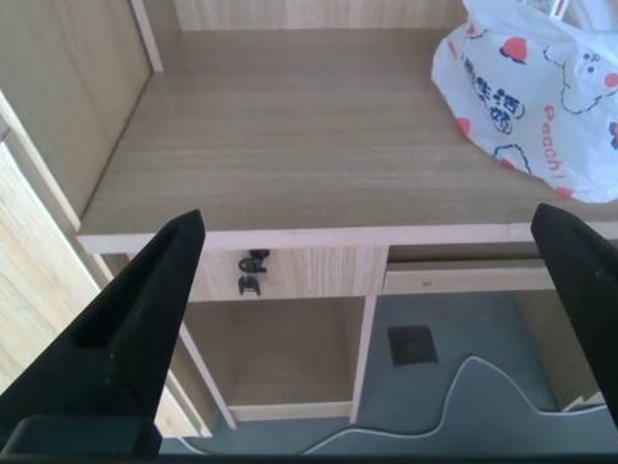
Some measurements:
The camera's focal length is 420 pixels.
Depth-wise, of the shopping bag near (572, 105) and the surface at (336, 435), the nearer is the shopping bag near (572, 105).
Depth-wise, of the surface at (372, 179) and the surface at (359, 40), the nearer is the surface at (372, 179).
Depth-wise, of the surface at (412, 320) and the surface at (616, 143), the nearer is the surface at (616, 143).
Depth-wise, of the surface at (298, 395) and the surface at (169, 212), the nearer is the surface at (169, 212).
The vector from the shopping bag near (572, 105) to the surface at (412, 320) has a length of 82.2cm.
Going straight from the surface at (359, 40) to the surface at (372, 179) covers 33.0cm.
